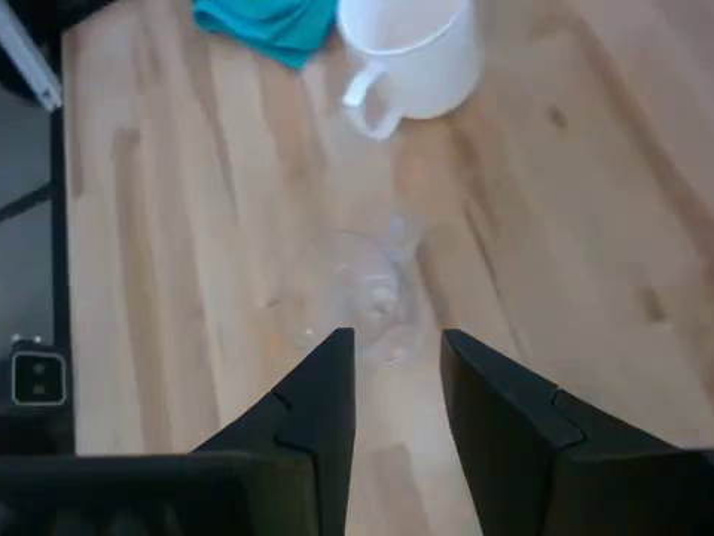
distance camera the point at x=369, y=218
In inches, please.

14.6 inches

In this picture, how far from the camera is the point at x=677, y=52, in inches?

12.8 inches

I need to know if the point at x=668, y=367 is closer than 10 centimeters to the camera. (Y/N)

N

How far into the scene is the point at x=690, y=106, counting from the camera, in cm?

31.2 centimeters

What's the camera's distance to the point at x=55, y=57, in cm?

57.0 centimeters

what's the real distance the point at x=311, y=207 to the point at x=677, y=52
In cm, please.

28.2 centimeters

